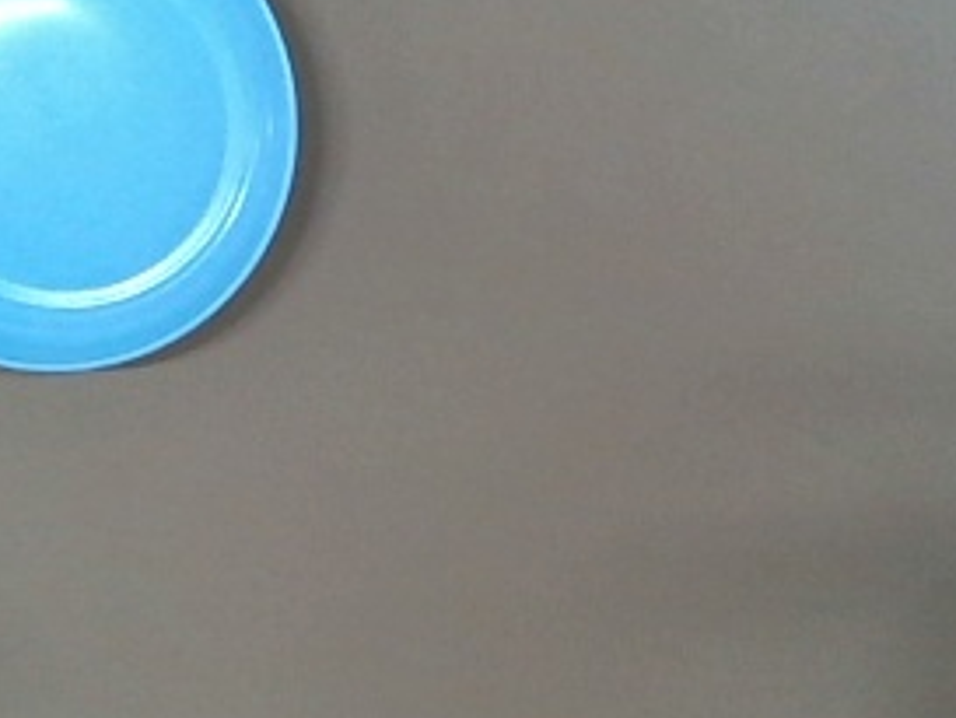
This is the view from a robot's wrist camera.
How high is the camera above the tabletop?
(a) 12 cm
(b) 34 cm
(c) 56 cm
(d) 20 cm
c
